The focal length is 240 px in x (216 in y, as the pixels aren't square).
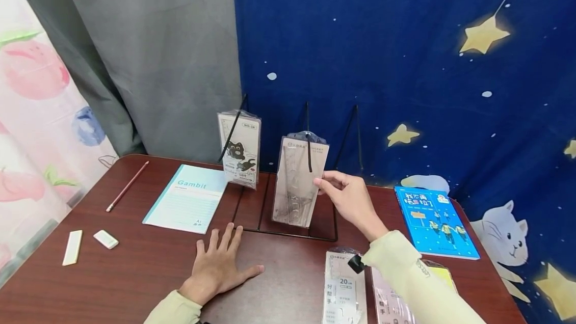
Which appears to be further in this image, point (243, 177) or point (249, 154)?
point (243, 177)

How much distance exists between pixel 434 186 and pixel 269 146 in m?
0.51

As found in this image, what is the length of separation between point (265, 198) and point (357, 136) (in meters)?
0.29

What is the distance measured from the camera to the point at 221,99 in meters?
0.54

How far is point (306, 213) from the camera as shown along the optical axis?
0.51 meters

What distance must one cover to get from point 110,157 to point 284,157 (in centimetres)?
50.7

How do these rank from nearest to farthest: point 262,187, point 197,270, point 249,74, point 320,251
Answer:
point 197,270
point 249,74
point 320,251
point 262,187

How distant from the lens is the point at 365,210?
40.2 cm

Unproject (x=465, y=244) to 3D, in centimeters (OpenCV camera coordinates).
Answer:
(43.8, 22.5, 59.2)

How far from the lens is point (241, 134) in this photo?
486mm

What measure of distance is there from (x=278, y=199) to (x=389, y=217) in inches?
15.81

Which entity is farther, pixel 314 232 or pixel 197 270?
pixel 314 232

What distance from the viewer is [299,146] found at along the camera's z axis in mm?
430

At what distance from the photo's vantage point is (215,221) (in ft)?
1.84

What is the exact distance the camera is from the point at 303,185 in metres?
0.47

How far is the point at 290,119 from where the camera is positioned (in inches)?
21.47

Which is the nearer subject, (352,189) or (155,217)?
(352,189)

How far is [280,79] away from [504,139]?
0.53m

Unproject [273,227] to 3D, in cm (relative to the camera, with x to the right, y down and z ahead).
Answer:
(-3.4, 17.5, 57.3)

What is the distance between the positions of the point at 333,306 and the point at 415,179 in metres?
0.45

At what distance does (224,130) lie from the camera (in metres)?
0.48

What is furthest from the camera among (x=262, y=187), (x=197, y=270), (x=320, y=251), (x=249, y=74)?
(x=262, y=187)

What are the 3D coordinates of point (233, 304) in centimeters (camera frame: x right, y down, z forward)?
(-10.0, 29.3, 44.1)
